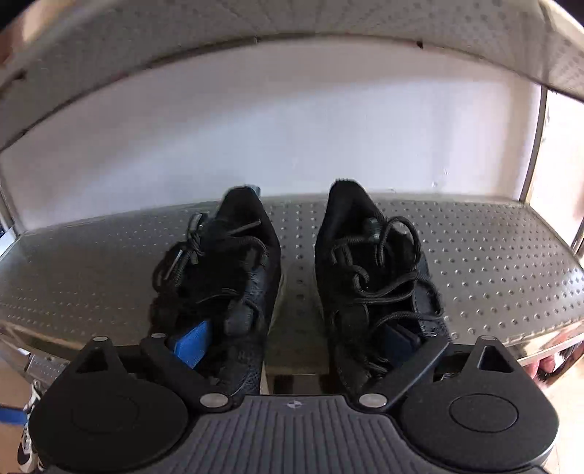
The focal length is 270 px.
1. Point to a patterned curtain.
patterned curtain not found
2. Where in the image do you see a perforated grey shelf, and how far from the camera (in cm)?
column 492, row 262, 24.9 cm
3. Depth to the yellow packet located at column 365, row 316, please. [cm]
no yellow packet visible
